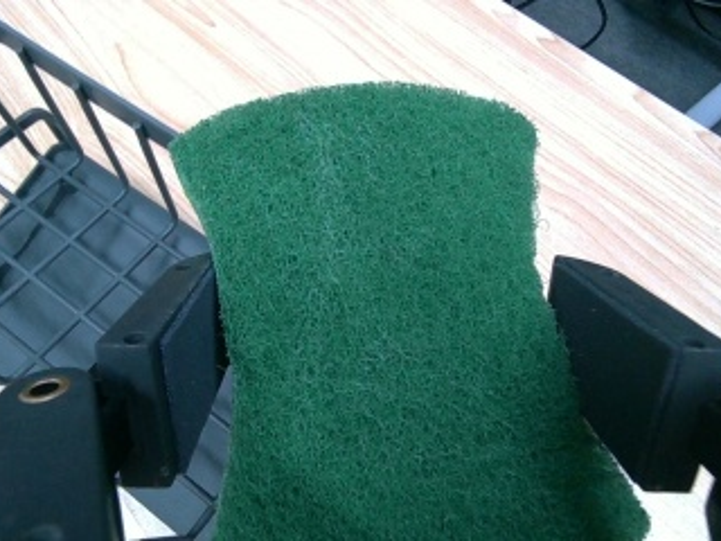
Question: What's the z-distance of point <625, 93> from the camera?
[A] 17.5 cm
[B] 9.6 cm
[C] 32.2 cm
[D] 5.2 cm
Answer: C

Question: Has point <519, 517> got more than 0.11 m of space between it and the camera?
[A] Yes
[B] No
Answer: B

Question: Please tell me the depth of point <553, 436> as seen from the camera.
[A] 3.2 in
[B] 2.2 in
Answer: A

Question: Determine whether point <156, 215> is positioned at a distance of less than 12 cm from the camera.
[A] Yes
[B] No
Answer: B

